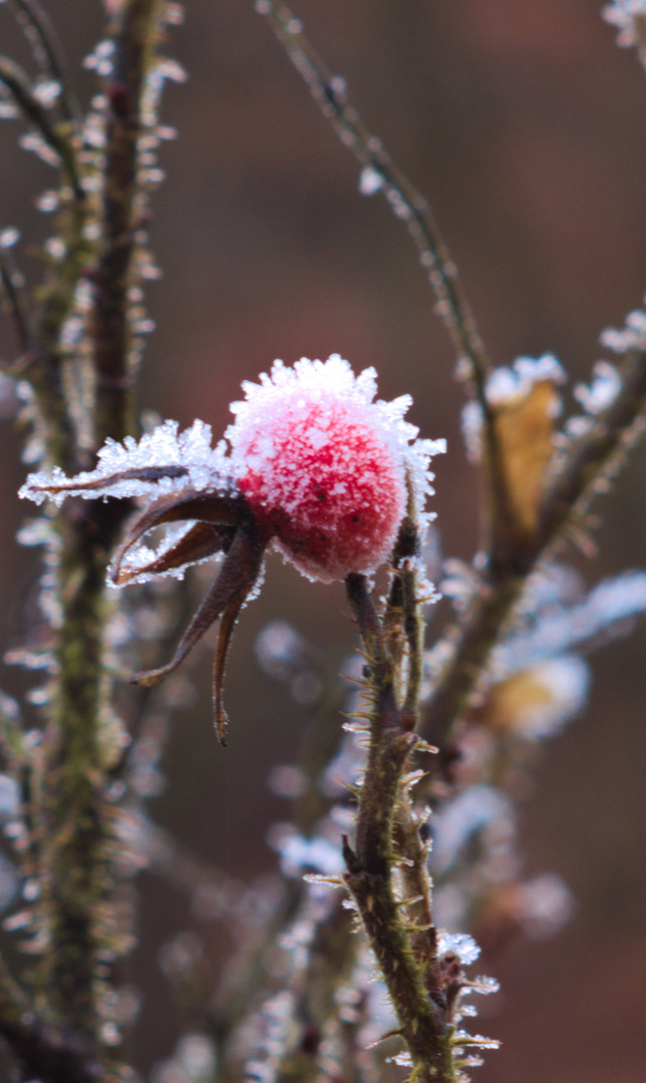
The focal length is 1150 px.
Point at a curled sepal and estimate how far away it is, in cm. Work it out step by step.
Pixel: (215, 609)
Edges: (219, 739), (254, 526)
Span in the image = √((254 - 219)² + (739 - 526)²) = 216 px
Actual span ≈ 1.9 cm
Distance = focal length × actual span / span in the image = 1150 × 1.9 / 216 = 10.1 cm
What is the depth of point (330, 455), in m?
0.100
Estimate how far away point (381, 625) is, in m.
0.098
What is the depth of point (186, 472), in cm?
10.3
